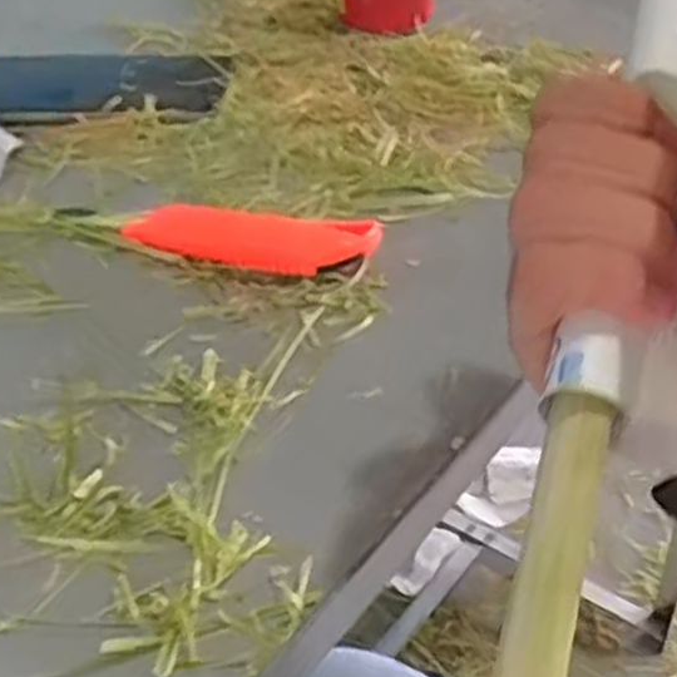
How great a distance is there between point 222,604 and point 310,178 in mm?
255

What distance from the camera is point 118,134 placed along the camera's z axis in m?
0.546

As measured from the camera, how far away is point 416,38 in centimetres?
60.4

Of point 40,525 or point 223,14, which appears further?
point 223,14

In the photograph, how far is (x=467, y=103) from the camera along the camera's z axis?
0.546m

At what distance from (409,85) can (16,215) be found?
0.229 m

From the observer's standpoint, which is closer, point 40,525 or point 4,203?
point 40,525

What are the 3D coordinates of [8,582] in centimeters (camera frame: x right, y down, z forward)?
(-10.7, 8.1, 32.5)

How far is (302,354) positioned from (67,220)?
157mm

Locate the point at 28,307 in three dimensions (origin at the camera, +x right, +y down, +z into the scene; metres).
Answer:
(-0.134, -0.013, 0.436)

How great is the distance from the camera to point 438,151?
1.669 ft

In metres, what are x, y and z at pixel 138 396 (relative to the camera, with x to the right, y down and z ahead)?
(-0.078, 0.024, 0.388)

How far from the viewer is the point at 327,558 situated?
319mm

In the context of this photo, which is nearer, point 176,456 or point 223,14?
point 176,456

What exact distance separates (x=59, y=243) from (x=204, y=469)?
6.76 inches

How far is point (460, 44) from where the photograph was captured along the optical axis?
1.983 feet

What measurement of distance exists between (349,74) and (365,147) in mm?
82

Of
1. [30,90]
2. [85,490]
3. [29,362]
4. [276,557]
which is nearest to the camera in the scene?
[276,557]

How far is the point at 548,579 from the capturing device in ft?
0.683

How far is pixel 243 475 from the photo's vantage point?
35.0 cm

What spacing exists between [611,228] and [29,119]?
42.5cm

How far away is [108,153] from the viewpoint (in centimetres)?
53.5

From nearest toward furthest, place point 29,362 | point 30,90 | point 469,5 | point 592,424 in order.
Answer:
point 592,424 → point 29,362 → point 30,90 → point 469,5
